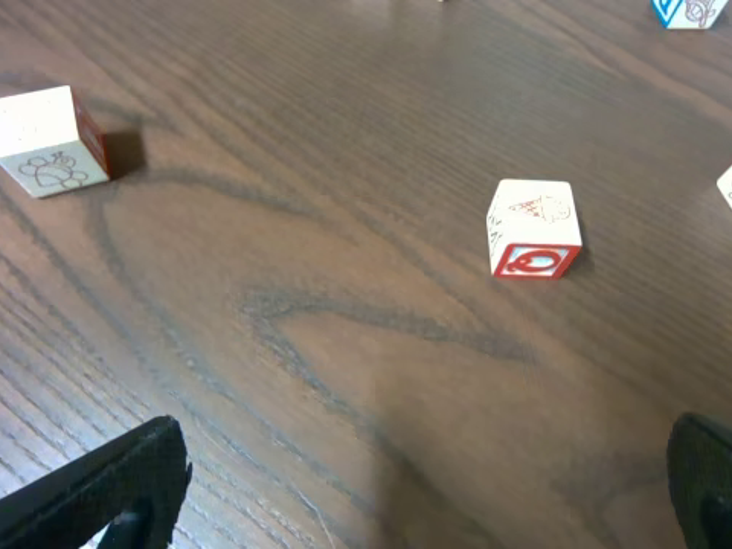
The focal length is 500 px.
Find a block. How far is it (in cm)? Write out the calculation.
Location: (43, 130)
Edge pixels: (36, 92), (56, 193)
Span in the image = sqrt((56 - 36)^2 + (193 - 92)^2) = 103 px
True span: about 4.1 cm
Distance from the camera = focal length * true span / span in the image = 500 * 4.1 / 103 = 19.9 cm
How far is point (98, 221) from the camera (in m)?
0.207
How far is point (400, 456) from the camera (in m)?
0.175
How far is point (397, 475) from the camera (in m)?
0.172
